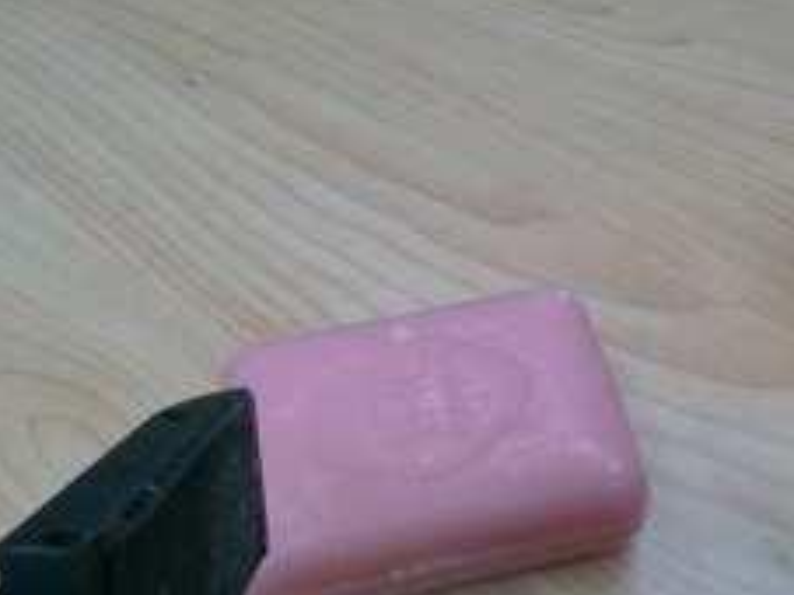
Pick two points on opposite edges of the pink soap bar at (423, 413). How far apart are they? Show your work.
Actual size ≈ 5.3 cm
Edges: (403, 315), (457, 579)
Apparent size = √((457 - 403)² + (579 - 315)²) = 269 px
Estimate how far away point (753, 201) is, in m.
0.209
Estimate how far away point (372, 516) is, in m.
0.130
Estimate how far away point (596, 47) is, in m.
0.255
